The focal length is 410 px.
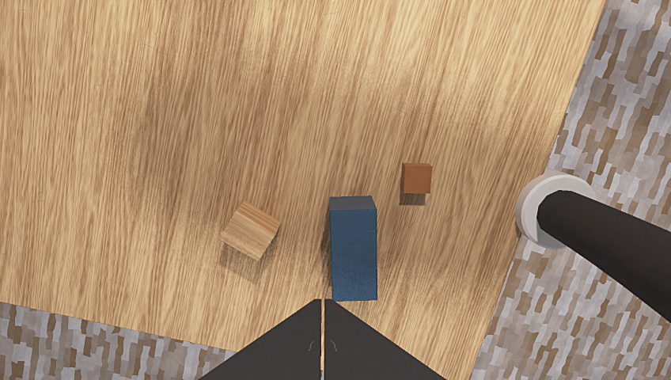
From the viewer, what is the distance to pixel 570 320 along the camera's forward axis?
53.36 inches

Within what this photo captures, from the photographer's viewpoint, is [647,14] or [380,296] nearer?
[380,296]

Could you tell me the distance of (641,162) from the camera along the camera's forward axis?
1244 mm

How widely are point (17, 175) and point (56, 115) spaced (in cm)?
8.8

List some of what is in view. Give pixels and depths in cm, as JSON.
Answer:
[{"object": "block", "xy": [354, 248], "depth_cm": 43.9}]

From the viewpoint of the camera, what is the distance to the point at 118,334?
135.1cm

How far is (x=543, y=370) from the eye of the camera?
139.5 cm

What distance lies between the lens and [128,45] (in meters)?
0.452

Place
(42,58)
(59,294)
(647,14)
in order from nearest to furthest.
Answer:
(42,58) → (59,294) → (647,14)

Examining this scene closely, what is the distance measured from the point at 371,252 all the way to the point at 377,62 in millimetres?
209

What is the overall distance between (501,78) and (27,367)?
5.498 ft

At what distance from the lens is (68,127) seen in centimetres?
47.0

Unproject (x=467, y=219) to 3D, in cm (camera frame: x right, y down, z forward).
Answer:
(15.9, 3.6, 49.9)

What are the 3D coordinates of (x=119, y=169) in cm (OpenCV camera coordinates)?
(-25.1, -2.4, 48.2)

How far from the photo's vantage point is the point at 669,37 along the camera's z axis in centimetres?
116.6

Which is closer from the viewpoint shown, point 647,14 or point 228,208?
point 228,208

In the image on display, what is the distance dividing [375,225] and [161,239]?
26.3 cm

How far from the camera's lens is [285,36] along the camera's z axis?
0.452 meters
